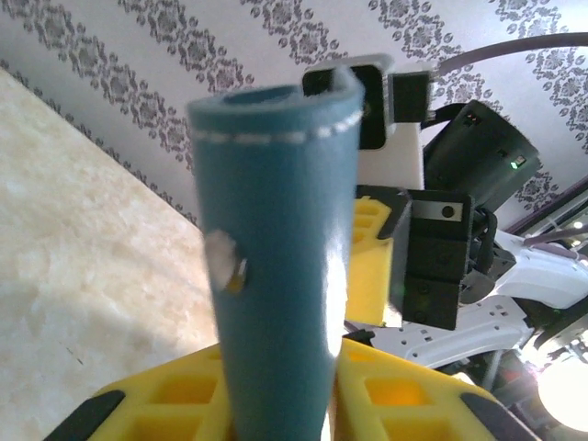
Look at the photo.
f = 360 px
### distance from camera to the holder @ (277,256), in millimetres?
Approximately 46 millimetres.

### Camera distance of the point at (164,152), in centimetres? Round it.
Approximately 65 centimetres.

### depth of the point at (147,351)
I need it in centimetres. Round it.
Approximately 39 centimetres.

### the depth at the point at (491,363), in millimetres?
Approximately 512 millimetres.

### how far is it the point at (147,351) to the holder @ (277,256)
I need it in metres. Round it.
Approximately 0.39 metres.

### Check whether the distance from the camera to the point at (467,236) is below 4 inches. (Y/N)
N.

